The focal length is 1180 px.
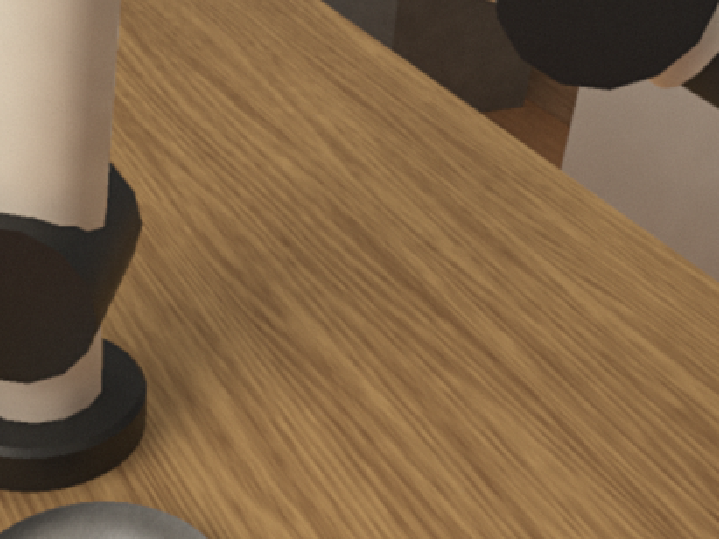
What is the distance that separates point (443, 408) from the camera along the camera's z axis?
2.792 ft

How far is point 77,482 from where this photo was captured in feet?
2.404

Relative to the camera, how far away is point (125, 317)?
90.3cm

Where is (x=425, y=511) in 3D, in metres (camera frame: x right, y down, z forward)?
(0.042, 0.155, 0.756)

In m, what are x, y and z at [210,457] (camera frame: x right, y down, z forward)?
(-0.098, 0.124, 0.776)

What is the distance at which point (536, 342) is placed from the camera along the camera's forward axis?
0.940 meters

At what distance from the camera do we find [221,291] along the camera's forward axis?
37.43 inches

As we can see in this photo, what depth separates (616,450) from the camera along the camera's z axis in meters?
0.832

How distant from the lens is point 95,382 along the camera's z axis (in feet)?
2.470

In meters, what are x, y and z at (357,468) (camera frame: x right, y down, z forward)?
(-0.001, 0.132, 0.784)

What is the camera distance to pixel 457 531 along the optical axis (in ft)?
2.440

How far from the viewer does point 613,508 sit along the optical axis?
2.556ft
